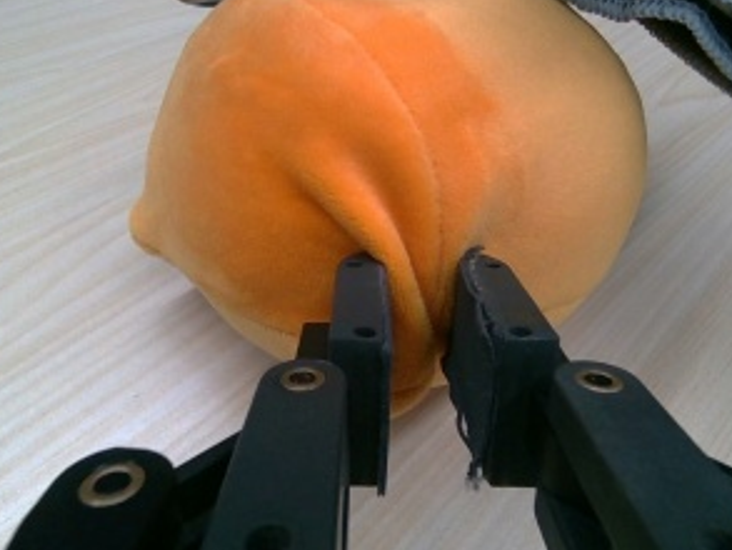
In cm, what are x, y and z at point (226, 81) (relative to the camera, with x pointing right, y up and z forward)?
(-2.5, 3.4, 9.6)

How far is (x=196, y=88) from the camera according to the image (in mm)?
101

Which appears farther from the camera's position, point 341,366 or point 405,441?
point 405,441

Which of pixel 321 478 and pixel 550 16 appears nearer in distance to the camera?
pixel 321 478

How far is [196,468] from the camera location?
0.066 meters

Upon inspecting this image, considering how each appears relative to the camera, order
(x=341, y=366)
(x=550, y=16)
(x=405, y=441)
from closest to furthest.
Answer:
1. (x=341, y=366)
2. (x=550, y=16)
3. (x=405, y=441)

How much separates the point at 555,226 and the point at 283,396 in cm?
6.7

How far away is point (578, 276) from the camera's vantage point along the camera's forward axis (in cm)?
12.2

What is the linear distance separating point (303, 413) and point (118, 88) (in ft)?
0.861

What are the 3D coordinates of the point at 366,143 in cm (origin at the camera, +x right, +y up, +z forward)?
(0.0, 2.2, 9.0)

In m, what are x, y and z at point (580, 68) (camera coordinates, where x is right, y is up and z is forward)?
(0.052, 0.050, 0.129)

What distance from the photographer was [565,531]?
0.068 metres

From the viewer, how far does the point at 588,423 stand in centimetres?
6.3

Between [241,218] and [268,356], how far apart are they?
0.087m

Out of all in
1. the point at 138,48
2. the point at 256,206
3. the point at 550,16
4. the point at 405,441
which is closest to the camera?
the point at 256,206

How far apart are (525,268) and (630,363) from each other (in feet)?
0.322

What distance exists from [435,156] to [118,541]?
0.070 m

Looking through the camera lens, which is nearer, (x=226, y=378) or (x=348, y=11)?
(x=348, y=11)

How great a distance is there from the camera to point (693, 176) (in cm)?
25.0

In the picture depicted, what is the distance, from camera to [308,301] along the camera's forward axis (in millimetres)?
105

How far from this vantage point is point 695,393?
17.6 centimetres

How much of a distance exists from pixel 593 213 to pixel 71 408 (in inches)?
6.03

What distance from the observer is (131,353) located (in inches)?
6.87
